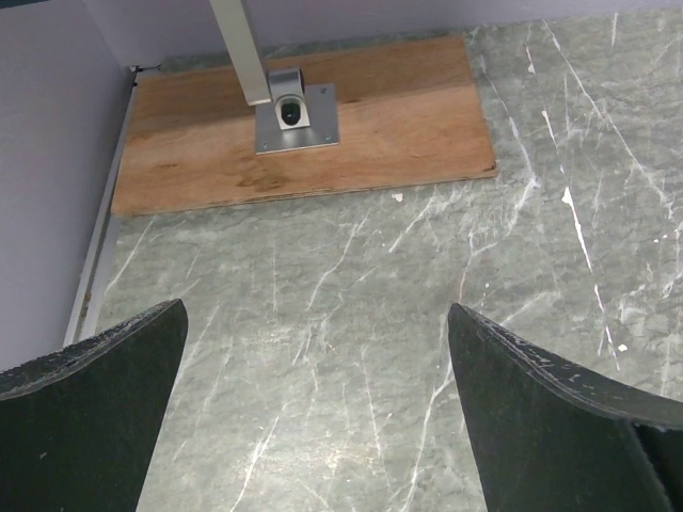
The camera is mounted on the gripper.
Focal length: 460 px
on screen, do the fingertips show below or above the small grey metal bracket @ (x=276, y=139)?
In the image, the fingertips are below the small grey metal bracket @ (x=276, y=139).
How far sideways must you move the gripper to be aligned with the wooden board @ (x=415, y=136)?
I'd say 0.097 metres right.
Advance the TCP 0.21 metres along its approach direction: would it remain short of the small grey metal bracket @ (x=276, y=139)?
yes
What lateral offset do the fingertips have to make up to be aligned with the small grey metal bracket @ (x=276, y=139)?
About 0.066 metres left, I think.
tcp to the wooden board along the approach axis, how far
Looks like 0.366 metres.
